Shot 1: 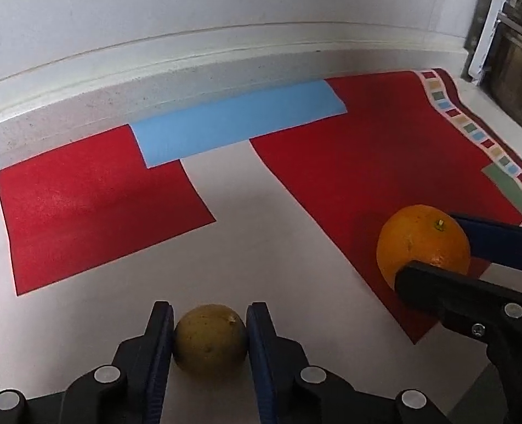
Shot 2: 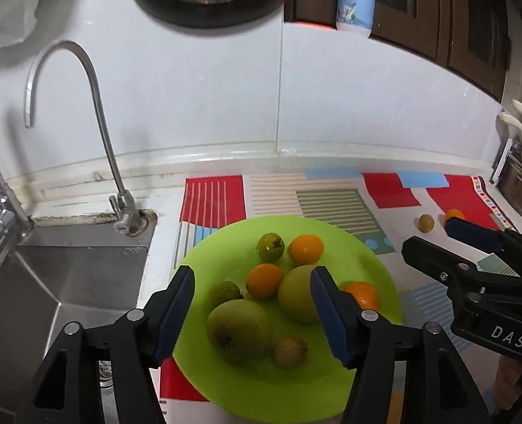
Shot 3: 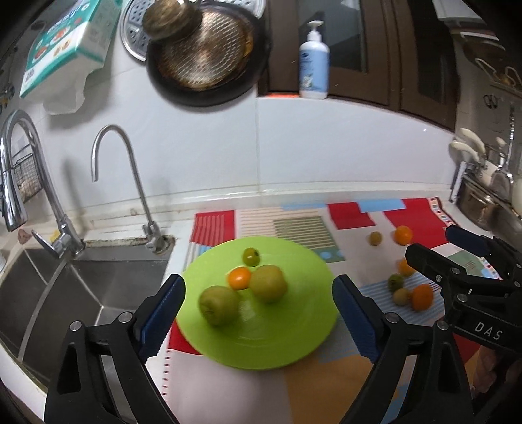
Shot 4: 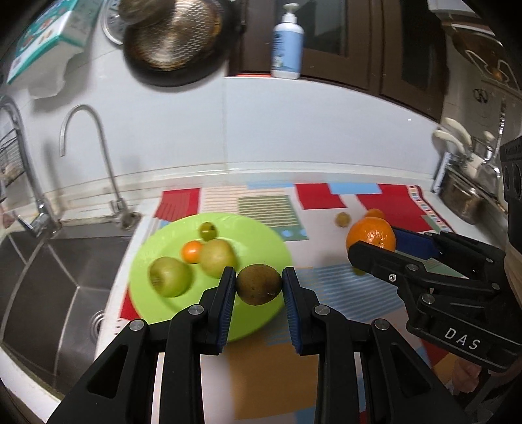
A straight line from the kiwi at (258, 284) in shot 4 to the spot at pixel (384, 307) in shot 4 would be 21.8 cm long.
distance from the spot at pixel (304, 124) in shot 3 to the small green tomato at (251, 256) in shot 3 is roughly 27.9 cm
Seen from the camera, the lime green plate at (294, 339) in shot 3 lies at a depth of 20.0 cm.
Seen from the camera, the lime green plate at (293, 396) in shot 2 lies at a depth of 13.3 cm.
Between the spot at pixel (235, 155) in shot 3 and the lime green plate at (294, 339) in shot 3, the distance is 34.5 cm.
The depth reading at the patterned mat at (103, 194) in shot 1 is 16.4 cm.
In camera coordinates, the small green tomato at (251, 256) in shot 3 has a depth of 29.9 cm.
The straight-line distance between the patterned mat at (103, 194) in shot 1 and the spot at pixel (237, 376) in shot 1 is 11.4 cm.
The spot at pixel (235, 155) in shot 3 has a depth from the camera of 39.4 cm.
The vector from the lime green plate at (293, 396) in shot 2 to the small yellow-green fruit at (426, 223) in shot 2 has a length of 29.5 cm.
